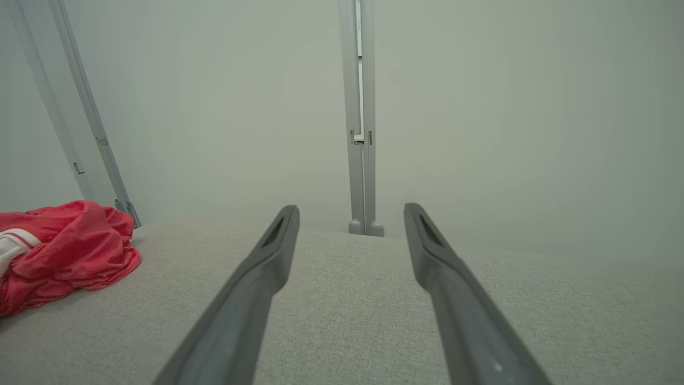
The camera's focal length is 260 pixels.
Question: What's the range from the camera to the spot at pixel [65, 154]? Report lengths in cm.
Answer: Roughly 72.6 cm.

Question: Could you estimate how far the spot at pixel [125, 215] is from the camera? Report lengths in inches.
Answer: Maybe 18.2 in.

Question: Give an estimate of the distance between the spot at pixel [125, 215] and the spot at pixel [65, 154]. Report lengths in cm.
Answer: Somewhere around 51.4 cm.

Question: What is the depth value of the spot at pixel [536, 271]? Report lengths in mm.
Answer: Close to 350 mm.

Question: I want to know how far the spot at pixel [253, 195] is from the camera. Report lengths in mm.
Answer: About 870 mm from the camera.

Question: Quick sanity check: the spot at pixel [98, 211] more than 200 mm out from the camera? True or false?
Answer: true

